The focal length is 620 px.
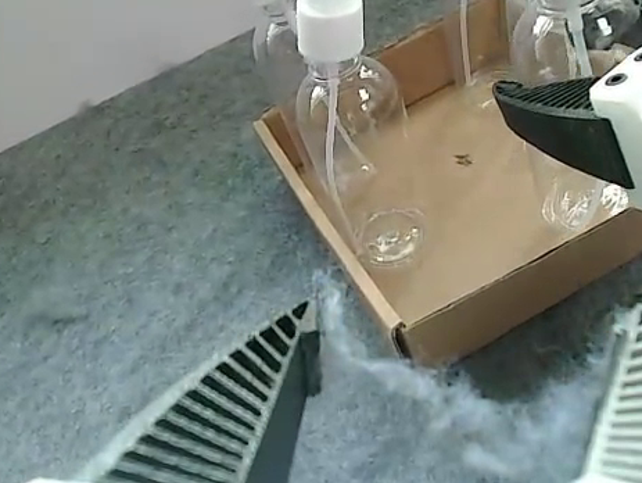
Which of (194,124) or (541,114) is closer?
(541,114)

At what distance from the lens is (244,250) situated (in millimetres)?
317

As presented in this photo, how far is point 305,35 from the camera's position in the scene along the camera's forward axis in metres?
0.202

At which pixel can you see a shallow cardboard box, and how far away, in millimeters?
(516, 290), 225 millimeters

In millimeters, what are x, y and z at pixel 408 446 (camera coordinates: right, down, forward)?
(32, 75, 231)

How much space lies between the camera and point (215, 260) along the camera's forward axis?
12.56 inches

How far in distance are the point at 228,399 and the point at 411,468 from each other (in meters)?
0.143

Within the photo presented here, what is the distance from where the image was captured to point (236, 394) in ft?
0.344

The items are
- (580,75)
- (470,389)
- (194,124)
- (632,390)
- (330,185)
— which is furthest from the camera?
(194,124)

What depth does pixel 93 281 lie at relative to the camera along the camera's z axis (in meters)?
0.337

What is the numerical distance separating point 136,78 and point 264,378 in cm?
39.1

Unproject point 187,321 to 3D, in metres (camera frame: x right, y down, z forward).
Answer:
(-0.063, 0.038, 0.299)

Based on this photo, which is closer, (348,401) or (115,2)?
(348,401)

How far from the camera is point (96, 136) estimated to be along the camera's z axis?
0.427 meters

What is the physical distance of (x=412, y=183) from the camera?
0.309 meters

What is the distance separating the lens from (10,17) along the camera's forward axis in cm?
40.0

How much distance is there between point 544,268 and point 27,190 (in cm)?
33.0

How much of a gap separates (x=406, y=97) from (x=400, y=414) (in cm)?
17.6
